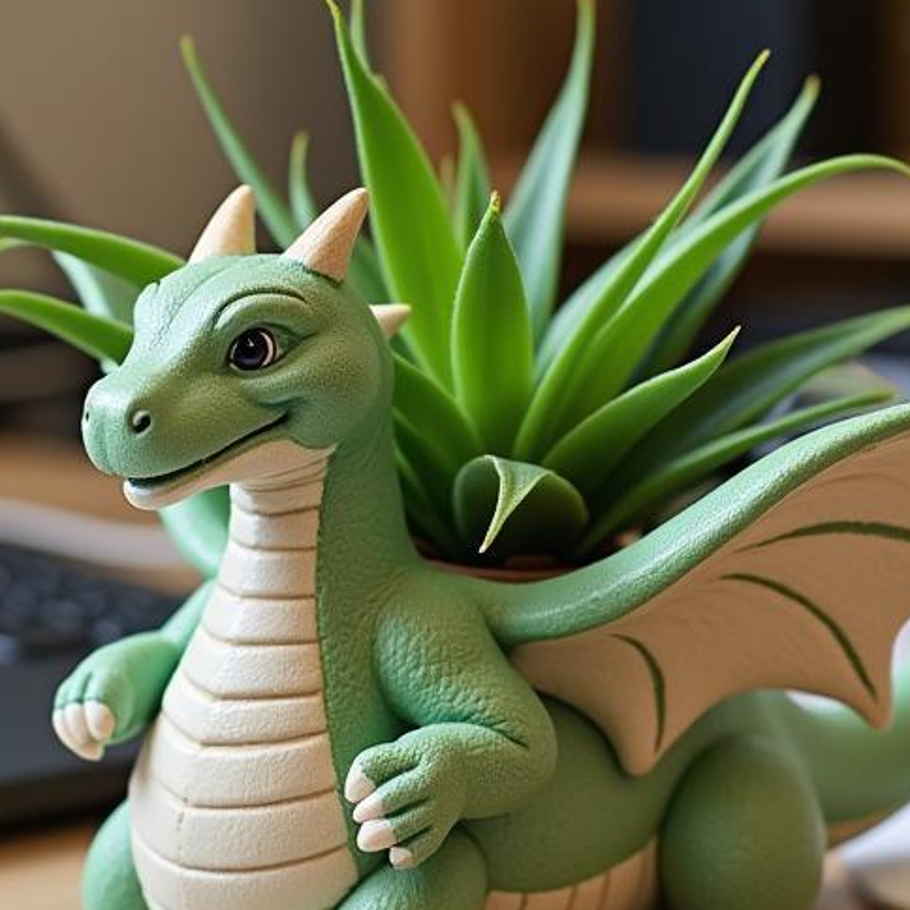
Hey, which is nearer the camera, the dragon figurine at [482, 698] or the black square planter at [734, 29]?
the dragon figurine
